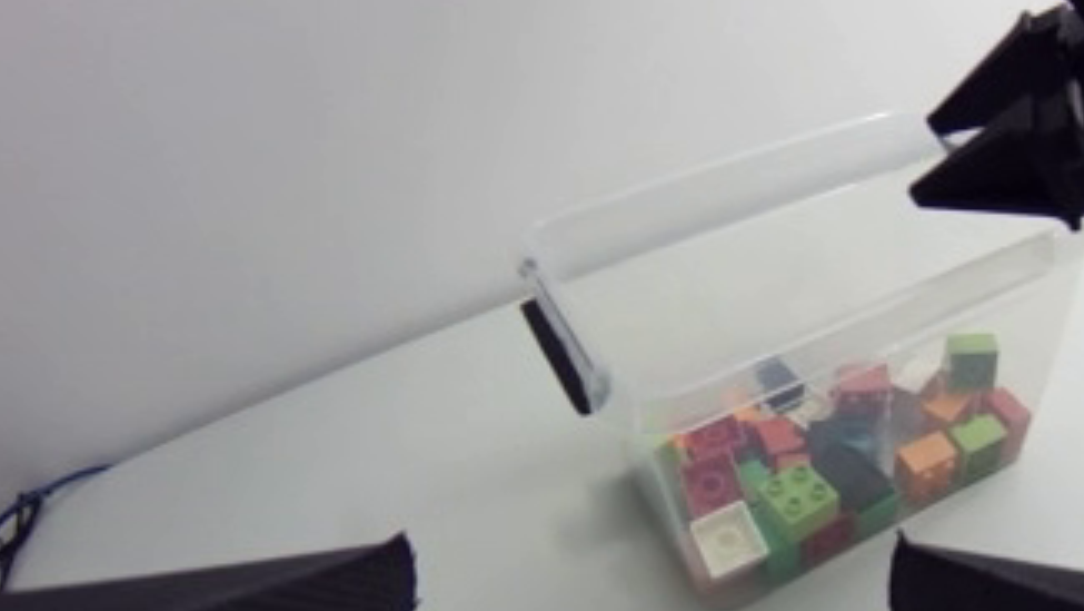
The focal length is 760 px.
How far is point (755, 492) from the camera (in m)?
0.347
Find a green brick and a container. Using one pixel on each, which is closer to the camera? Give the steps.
Green brick: at (982, 435), depth ≈ 39.8 cm
Container: at (788, 422), depth ≈ 32.1 cm
Comparison: 32.1 < 39.8
Answer: container
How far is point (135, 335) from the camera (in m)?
0.580
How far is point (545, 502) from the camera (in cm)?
48.7
